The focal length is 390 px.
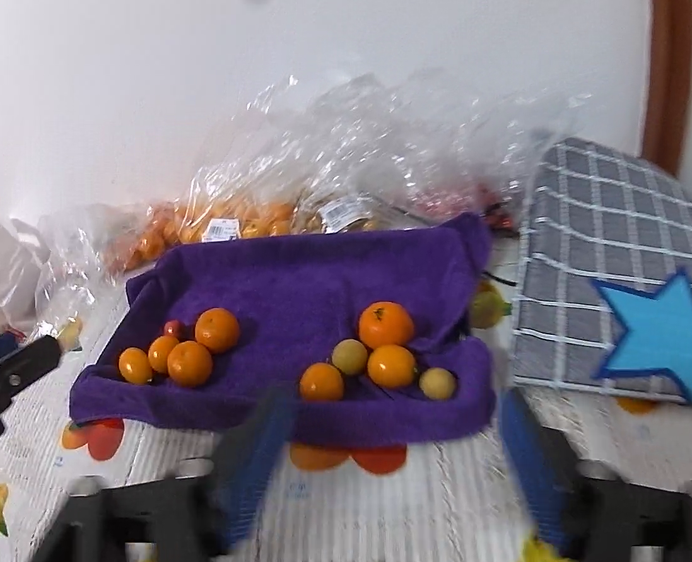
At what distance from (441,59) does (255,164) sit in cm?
28.4

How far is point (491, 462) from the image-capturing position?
8.78 inches

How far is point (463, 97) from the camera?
331 millimetres

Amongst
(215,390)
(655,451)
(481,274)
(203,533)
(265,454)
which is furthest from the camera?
(481,274)

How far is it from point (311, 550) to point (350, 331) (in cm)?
18.5

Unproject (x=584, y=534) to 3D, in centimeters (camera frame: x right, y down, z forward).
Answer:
(4.7, 5.3, 5.6)

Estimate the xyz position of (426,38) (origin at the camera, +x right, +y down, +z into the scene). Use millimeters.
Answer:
(96, -321, 432)

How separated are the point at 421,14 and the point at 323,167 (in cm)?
24.4

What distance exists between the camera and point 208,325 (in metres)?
0.332

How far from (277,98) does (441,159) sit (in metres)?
0.192

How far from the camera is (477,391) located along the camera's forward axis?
0.760ft

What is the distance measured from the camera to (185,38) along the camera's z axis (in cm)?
43.7

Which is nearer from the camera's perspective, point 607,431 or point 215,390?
point 607,431

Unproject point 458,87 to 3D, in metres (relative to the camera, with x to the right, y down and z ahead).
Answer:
(0.102, -0.184, 0.323)

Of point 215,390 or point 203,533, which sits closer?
point 203,533

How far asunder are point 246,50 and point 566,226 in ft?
1.496

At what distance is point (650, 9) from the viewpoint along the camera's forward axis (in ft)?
1.095

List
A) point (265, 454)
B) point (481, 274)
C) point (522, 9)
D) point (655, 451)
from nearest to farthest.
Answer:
point (265, 454) → point (655, 451) → point (481, 274) → point (522, 9)

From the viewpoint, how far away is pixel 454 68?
453 millimetres

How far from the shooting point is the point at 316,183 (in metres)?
0.471

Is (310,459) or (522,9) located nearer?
(310,459)

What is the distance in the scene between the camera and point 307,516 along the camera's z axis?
218 mm

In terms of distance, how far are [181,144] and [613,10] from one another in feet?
2.215
